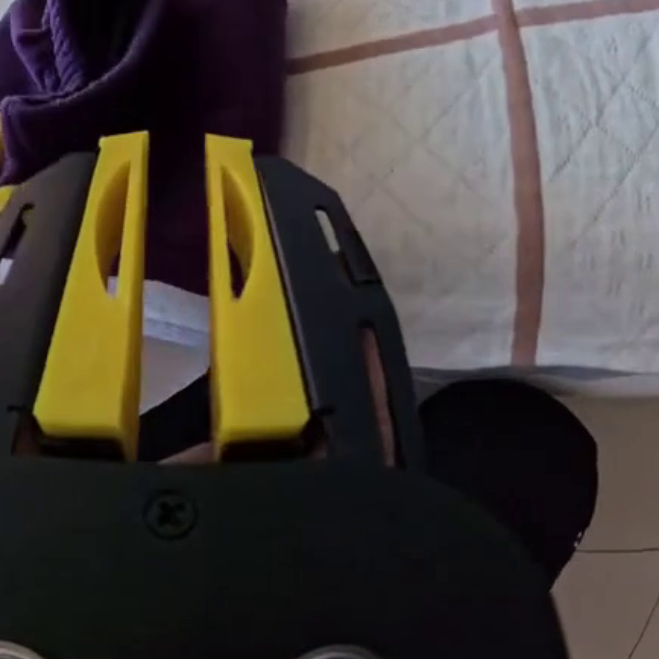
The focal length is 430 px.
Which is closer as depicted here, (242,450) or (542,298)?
(242,450)

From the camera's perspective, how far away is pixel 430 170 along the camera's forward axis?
0.573 ft

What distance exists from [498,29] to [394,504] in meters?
0.20

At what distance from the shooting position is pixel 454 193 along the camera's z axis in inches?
6.77

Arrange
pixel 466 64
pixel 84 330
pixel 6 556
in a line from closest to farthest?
pixel 6 556, pixel 84 330, pixel 466 64

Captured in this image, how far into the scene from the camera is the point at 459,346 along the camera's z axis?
0.20 m

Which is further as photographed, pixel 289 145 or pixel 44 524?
pixel 289 145

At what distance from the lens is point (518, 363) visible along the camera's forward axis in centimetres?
19.1

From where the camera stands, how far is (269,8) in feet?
0.56

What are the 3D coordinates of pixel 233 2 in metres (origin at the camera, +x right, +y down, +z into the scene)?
(-0.037, -0.156, 0.162)

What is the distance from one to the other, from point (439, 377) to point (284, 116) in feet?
0.51

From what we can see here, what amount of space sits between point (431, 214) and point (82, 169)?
138mm

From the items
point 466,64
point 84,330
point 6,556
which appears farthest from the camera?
point 466,64

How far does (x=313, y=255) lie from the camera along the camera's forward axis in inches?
3.44

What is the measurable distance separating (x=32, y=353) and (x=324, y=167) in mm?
161

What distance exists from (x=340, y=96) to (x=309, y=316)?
15.5 cm

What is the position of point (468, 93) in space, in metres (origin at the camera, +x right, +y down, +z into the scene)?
(0.067, -0.094, 0.168)

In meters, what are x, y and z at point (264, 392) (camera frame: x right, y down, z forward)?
(-0.010, 0.010, 0.071)

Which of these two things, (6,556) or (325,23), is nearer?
(6,556)

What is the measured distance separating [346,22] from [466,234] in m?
0.13

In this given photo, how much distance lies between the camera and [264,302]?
7.9 centimetres

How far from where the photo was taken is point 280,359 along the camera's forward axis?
0.07 meters

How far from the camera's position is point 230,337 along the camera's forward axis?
0.242 feet
